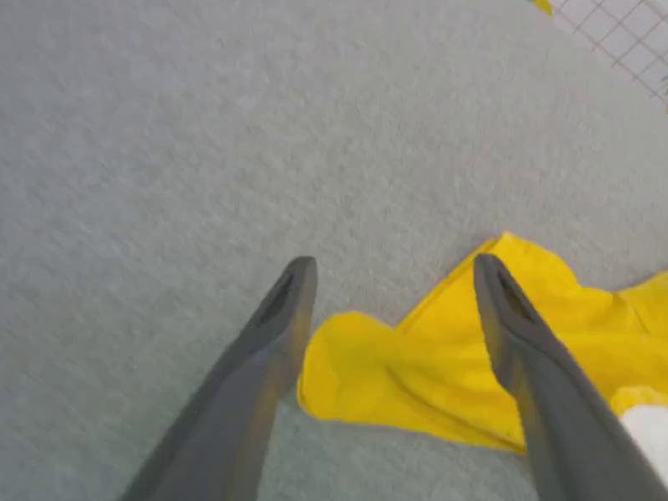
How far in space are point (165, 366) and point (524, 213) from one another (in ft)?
0.537

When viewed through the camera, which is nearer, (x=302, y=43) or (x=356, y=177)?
(x=356, y=177)

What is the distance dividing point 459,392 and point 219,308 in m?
0.085

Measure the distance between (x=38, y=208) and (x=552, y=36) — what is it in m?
0.331

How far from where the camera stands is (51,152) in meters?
0.145

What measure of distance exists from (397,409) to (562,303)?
88 mm

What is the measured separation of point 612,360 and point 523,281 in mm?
44

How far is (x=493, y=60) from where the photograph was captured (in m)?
0.236

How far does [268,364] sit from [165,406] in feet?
0.218

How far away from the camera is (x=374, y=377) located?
0.452 feet

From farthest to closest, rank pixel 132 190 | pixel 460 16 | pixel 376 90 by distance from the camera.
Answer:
1. pixel 460 16
2. pixel 376 90
3. pixel 132 190

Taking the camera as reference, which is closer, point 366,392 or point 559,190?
point 366,392

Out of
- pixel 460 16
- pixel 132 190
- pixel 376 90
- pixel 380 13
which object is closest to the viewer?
pixel 132 190

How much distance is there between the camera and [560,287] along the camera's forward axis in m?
0.168

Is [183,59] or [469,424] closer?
[469,424]

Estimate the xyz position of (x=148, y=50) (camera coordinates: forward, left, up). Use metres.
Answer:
(0.171, 0.075, 0.082)

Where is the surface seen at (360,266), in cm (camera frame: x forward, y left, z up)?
(15.7, -1.0, -0.6)

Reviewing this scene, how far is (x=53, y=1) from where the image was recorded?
6.74 inches

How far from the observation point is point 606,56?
70.5 cm

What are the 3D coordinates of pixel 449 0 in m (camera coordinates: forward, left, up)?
(0.251, -0.074, 0.162)

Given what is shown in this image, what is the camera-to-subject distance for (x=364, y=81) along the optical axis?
0.641ft

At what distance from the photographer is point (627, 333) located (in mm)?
153

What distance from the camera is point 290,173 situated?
0.164m
